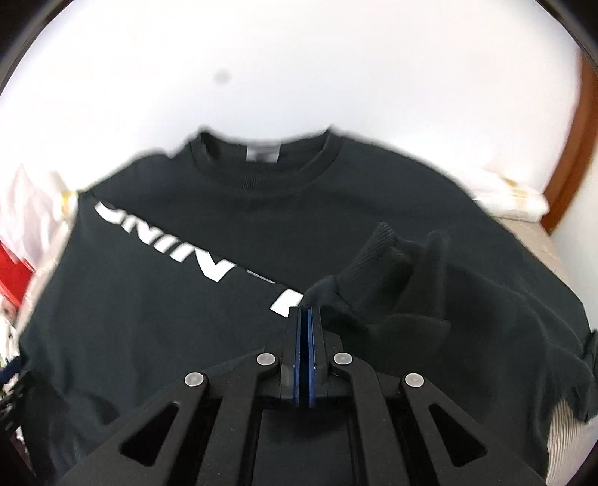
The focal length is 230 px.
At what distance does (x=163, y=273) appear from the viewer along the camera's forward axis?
0.170 m

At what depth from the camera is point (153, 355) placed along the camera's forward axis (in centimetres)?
13.2

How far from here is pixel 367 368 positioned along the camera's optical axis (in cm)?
7.3

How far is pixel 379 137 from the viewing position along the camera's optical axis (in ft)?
0.829

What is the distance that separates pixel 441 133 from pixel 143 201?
37.8 centimetres

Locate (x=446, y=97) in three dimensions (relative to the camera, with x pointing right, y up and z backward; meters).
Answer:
(0.180, 0.198, -0.200)

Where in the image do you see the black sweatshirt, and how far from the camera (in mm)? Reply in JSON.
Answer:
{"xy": [180, 298], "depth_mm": 159}

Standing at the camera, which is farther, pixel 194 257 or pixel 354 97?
pixel 354 97

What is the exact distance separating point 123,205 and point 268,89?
21.1 cm

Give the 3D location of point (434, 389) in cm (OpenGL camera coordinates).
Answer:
(4.4, -4.5, -5.8)

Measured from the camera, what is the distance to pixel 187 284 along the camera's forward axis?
0.546 feet

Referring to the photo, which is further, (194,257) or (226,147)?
(226,147)

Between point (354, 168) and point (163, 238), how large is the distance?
0.668 ft

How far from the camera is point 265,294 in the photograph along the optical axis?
166 millimetres

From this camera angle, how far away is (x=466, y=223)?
0.220 m

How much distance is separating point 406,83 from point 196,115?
0.837 ft

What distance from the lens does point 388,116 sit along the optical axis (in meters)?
0.230

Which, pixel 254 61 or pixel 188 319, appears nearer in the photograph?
pixel 188 319

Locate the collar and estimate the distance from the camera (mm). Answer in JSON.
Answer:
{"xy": [261, 175], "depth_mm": 220}
